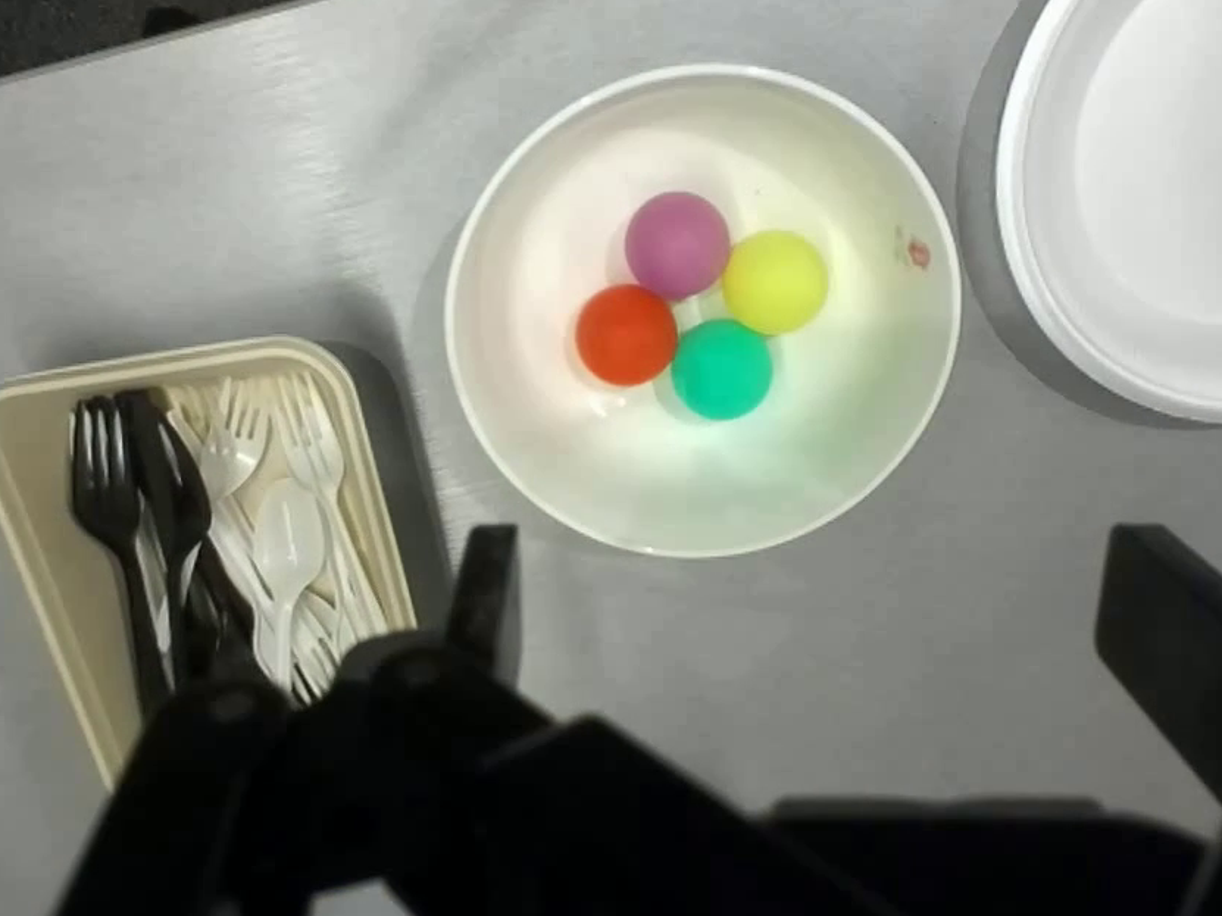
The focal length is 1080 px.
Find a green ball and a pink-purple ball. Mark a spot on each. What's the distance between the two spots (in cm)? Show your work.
Green ball: at (724, 371), depth: about 42.3 cm
Pink-purple ball: at (680, 247), depth: about 40.3 cm
Gap across the image: about 4.9 cm
Depth gap = 42.3 - 40.3 = 2.0 cm
Distance = sqrt(gap across the image^2 + depth gap^2) = sqrt(4.9^2 + 2.0^2) = 5.3 cm
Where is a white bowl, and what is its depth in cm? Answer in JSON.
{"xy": [740, 500], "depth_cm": 43.1}
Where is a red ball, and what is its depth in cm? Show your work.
Location: (627, 334)
Edge pixels: (583, 308), (668, 365)
Span in pixels = sqrt((668 - 583)^2 + (365 - 308)^2) = 102 px
True span: about 4.1 cm
Depth = focal length * true span / span in pixels = 1080 * 4.1 / 102 = 43.4 cm
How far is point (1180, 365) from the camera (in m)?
0.437
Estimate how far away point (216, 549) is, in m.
0.487
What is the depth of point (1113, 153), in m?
0.423
